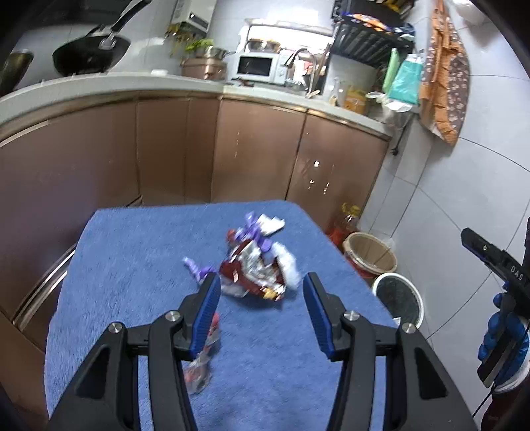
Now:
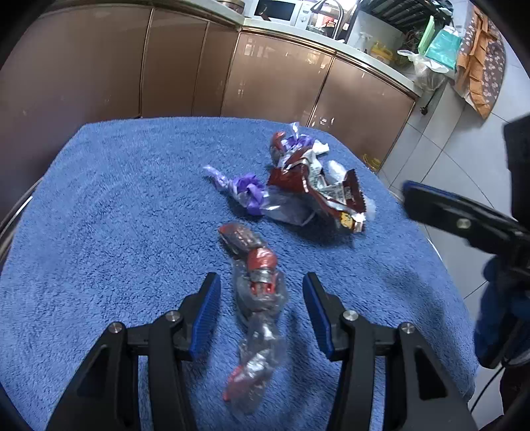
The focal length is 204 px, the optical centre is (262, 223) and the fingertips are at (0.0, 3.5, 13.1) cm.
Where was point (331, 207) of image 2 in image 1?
[259, 285]
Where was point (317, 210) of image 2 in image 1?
[248, 289]
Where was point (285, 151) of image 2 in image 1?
[238, 241]
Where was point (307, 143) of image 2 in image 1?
[254, 233]
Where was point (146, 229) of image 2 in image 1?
[150, 300]
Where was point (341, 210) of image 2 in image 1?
[266, 286]
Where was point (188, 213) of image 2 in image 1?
[174, 289]
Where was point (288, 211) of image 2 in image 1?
[231, 288]
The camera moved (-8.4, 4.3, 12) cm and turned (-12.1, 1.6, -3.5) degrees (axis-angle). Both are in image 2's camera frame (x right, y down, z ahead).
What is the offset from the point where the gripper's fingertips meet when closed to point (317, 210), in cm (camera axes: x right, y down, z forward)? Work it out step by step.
In image 1: (248, 289)
Lens distortion: small
Without the rotation = (248, 289) rotated by (12.1, -1.6, 3.5) degrees = (240, 243)
Shift in x = 240 - 317 = -77 px
Pixels from centre = 240 - 262 = -22 px
Depth = (focal length * move right - pixels from centre * move ahead) / shift = (204 * (-8.4) - (-22) * 12) / (-77) = (-1713.6 - (-264)) / (-77) = -1449.6 / (-77) = 18.8 cm
Right of the camera = (x - centre x) * depth / focal length = (317 - 262) * 18.8 / 204 = 5.1 cm
Down from the camera = (y - centre y) * depth / focal length = (210 - 223) * 18.8 / 204 = -1.2 cm
From the fingertips = (right, down, depth) - fingertips = (5.1, -1.2, 18.8) - (0.0, 3.5, 13.1) = (5.1, -4.7, 5.7) cm
Between the fingers? no
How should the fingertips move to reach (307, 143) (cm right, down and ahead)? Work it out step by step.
In image 1: (254, 233)
Lens distortion: small
Without the rotation = (254, 233) rotated by (12.1, -1.6, 3.5) degrees = (249, 189)
Shift in x = 249 - 307 = -58 px
Pixels from centre = 249 - 262 = -13 px
Depth = (focal length * move right - pixels from centre * move ahead) / shift = (204 * (-8.4) - (-13) * 12) / (-58) = (-1713.6 - (-156)) / (-58) = -1557.6 / (-58) = 26.9 cm
Right of the camera ~ 6.3 cm
Down from the camera ~ -11.3 cm
From the fingertips = (right, down, depth) - fingertips = (6.3, -11.3, 26.9) - (0.0, 3.5, 13.1) = (6.3, -14.8, 13.8) cm
Between the fingers? no
